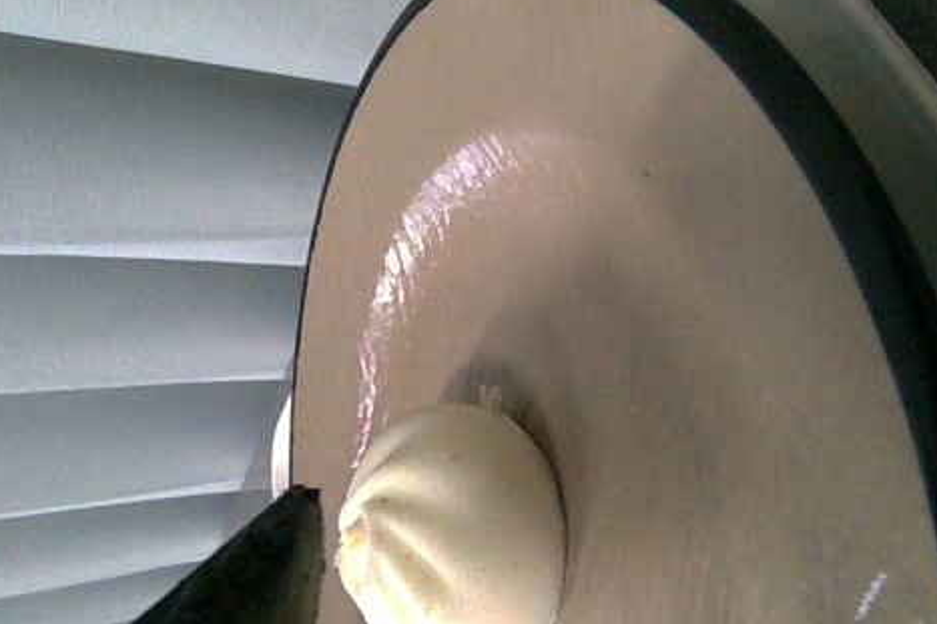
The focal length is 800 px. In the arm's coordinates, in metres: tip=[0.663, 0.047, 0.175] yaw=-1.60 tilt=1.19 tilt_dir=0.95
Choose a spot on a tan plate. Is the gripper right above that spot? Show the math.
Tan plate: at (602, 209)
Where the gripper would land: (731, 495)
Error right in the image ≈ -0.027 m
Error up in the image ≈ 0.043 m
Image right, in the arm's axes = (cos(yaw), sin(yaw)) = (cos(-1.60), sin(-1.60)) = (-0.029, -1.000)
Image up, in the arm's axes = (-sin(yaw), cos(yaw)) = (1.000, -0.029)
Move = error right × image right + error up × image up = -0.027 × (-0.029, -1.000) + 0.043 × (1.000, -0.029) = (0.044, 0.026) m
Target = tip + move = (0.663, 0.047) + (0.044, 0.026) = (0.707, 0.073) m
Distance to move = √(0.044² + 0.026²) = 0.051 m
Lined up (within 0.02 m)? 0.051 ≥ 0.02, so no
